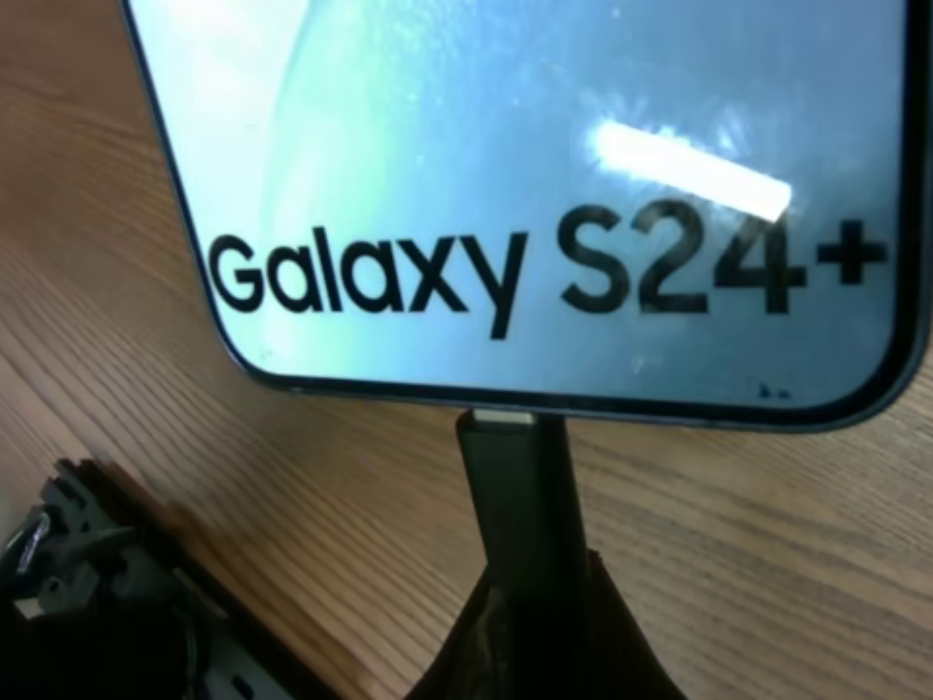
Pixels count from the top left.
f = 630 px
Point the gripper at the phone at <551, 205>: going by the camera picture, up or down? Up, as the camera sees it.
What distance separates the phone at <551, 205> from the camera (inches)? 2.0 inches from the camera.
